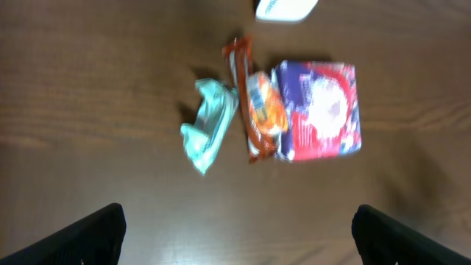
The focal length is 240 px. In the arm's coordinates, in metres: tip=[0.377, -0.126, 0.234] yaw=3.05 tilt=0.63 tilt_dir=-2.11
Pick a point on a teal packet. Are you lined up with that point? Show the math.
Teal packet: pixel (203, 133)
Going straight down, the gripper lands at: (183, 174)
Error right in the picture ≈ 0.018 m
Error up in the picture ≈ 0.053 m
Picture right, in the arm's axes = (cos(yaw), sin(yaw)) = (cos(3.05), sin(3.05)) = (-0.996, 0.091)
Picture up, in the arm's axes = (-sin(yaw), cos(yaw)) = (-0.091, -0.996)
Move = error right · picture right + error up · picture up = 0.018 · (-0.996, 0.091) + 0.053 · (-0.091, -0.996) = (-0.023, -0.051) m
Target = tip + move = (0.377, -0.126) + (-0.023, -0.051) = (0.354, -0.177) m
Distance to move = √((-0.023)² + (-0.051)²) = 0.056 m
Lined up (within 0.02 m)? 0.056 ≥ 0.02, so no
